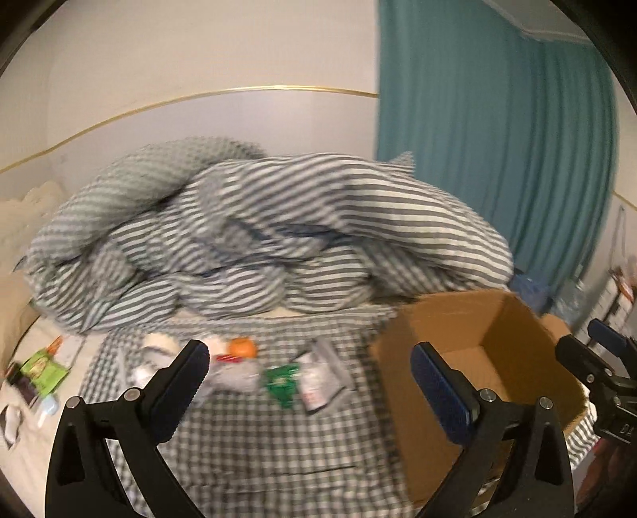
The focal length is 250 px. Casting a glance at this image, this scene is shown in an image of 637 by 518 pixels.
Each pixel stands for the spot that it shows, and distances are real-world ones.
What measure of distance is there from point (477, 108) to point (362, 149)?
1.04 meters

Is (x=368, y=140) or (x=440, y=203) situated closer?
(x=440, y=203)

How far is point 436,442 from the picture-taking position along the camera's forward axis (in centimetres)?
19.2

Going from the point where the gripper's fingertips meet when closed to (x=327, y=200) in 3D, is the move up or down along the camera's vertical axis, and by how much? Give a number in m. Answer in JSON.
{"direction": "up", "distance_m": 0.158}

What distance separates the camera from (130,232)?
1.400ft

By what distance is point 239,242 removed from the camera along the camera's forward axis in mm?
449

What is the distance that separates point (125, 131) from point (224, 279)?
1196 millimetres

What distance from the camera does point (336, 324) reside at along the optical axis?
1.644ft

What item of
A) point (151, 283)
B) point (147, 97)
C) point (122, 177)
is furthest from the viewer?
point (147, 97)

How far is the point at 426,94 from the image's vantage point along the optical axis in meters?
1.09

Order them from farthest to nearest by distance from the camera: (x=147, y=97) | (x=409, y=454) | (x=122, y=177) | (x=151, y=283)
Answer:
(x=147, y=97) > (x=151, y=283) > (x=122, y=177) > (x=409, y=454)

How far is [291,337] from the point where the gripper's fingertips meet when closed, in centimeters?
36.2

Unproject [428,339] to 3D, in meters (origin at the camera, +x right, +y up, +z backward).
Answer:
(0.212, -0.118, -0.391)

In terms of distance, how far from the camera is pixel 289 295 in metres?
0.55

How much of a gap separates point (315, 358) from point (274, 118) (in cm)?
115.2

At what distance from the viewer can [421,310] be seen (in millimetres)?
355

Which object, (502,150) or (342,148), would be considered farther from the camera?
(502,150)

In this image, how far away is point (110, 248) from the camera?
405 millimetres

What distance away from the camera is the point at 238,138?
108.6 cm

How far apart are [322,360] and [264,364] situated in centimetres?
12.1

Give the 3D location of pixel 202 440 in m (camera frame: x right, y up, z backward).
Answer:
(-0.163, -0.256, -0.288)

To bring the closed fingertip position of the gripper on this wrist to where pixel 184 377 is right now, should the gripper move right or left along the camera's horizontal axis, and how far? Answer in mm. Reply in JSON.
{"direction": "left", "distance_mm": 49}

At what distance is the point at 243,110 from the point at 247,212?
94.5 cm

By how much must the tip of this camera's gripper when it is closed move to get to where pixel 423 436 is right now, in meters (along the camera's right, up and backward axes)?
(0.131, -0.153, -0.082)

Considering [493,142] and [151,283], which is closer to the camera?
[151,283]

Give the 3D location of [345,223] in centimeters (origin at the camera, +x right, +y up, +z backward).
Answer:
(6.7, 9.0, -44.1)

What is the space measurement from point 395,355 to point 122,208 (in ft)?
1.81
